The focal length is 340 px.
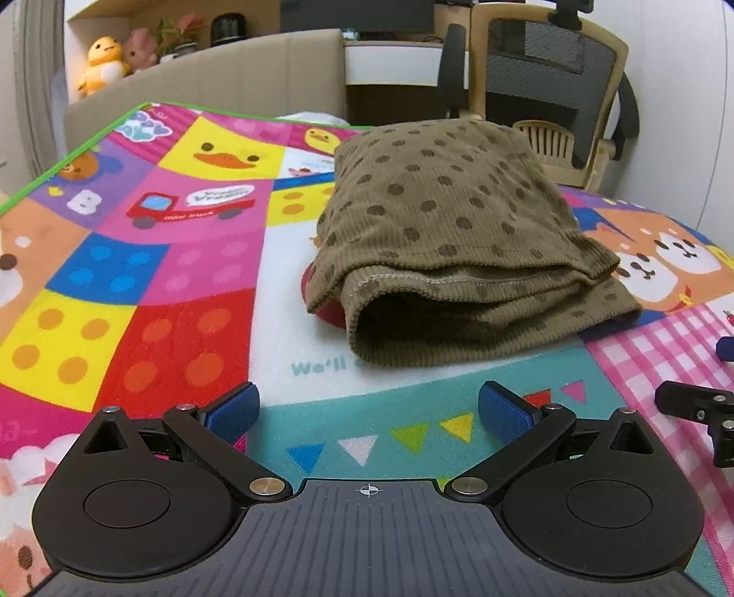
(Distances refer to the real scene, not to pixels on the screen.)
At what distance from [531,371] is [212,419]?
0.150 metres

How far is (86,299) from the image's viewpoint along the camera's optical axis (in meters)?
0.192

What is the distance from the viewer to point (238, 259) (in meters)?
0.253

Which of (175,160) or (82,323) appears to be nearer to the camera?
(82,323)

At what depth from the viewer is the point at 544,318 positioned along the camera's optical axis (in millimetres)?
184

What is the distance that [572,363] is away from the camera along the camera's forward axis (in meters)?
0.165

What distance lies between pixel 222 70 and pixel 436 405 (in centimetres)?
134.7

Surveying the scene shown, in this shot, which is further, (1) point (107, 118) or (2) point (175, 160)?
(1) point (107, 118)

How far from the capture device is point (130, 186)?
33.3 centimetres

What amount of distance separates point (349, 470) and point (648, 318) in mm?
233

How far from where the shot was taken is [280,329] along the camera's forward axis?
0.190 m

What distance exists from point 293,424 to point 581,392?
0.144 meters

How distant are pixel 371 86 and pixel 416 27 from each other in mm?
405

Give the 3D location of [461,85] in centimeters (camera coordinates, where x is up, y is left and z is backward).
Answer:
(56.2, -23.6, -72.5)

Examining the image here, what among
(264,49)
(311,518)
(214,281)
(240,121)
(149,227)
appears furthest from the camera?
(264,49)

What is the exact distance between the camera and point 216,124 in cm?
53.5

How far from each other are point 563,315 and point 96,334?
0.302 meters

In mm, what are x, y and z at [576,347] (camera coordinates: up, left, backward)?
(-26, -122, -174)

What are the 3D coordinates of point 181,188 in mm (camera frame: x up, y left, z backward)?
(154, 249, -385)

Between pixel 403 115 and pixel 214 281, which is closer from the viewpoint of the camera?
pixel 214 281

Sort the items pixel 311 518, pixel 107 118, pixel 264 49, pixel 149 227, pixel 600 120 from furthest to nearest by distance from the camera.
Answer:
pixel 107 118 > pixel 264 49 > pixel 600 120 > pixel 149 227 > pixel 311 518

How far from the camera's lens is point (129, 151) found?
362 millimetres

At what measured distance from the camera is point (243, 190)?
0.389m
